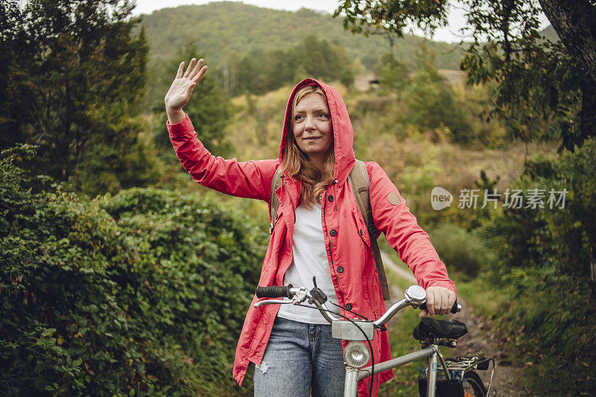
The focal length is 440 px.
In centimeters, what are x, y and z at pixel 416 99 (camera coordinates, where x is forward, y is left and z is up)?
(2784, -742, 623)

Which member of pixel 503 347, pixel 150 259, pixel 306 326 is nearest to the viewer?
pixel 306 326

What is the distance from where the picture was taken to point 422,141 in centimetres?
2473

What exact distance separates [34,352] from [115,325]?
732 millimetres

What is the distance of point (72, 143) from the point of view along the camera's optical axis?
4961 millimetres

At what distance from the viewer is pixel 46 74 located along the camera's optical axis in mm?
4594

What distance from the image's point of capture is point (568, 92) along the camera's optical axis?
4215 millimetres

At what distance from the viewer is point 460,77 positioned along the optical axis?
29844mm

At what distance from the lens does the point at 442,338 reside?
2064 millimetres

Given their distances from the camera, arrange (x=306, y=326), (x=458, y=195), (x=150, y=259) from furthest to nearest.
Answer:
(x=458, y=195)
(x=150, y=259)
(x=306, y=326)

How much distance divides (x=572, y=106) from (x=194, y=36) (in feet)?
48.3

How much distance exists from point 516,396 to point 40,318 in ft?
14.1

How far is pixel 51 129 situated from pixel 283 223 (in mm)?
3696

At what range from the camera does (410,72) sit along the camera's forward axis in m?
38.0

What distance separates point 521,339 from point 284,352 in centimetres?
496

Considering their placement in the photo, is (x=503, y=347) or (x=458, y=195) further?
(x=458, y=195)

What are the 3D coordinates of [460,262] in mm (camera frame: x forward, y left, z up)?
(12422, -4566, -1797)

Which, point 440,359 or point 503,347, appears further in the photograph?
point 503,347

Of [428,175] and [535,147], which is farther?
[428,175]

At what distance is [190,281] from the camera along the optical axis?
4711 millimetres

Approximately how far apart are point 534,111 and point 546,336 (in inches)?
106

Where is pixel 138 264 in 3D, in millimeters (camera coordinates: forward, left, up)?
(3971, 1426, -595)

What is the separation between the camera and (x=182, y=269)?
473 centimetres
